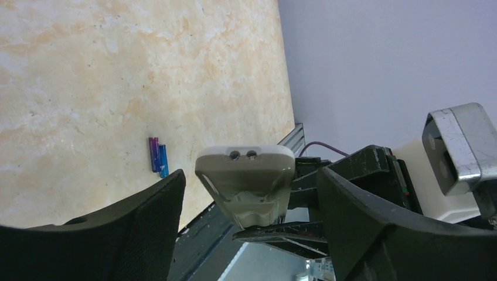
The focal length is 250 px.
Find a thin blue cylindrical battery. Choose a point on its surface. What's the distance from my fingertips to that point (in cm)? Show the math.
Where the fingertips would meet: at (252, 173), depth ≈ 14.9 cm
Thin blue cylindrical battery: at (152, 140), depth ≈ 30.5 cm
Ahead = object depth - fingertip depth = 30.5 - 14.9 = 15.6 cm
Right of the fingertips ≈ -12.1 cm
Down from the fingertips ≈ -2.0 cm
Distance = √(ahead² + right² + down²) = √(15.6² + (-12.1)² + (-2.0)²) = 19.8 cm
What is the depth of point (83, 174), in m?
0.240
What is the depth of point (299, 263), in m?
0.776
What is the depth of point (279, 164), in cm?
11.8
